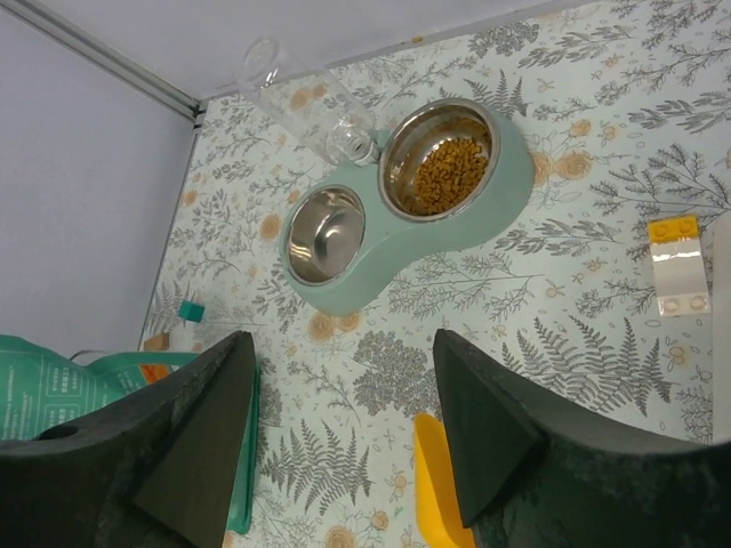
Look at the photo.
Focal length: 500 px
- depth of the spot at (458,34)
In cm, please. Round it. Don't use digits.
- Sixty centimetres.
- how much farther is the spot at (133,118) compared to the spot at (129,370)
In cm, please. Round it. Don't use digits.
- Thirty-nine centimetres.
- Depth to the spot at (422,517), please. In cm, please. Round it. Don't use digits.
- Forty-one centimetres.
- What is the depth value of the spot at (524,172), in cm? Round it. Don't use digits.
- Forty-eight centimetres.
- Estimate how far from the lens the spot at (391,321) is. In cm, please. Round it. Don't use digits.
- Fifty-four centimetres.
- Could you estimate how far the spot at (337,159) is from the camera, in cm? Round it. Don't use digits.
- Fifty-four centimetres.
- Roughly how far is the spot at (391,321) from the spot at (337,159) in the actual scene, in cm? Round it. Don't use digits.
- Nineteen centimetres.
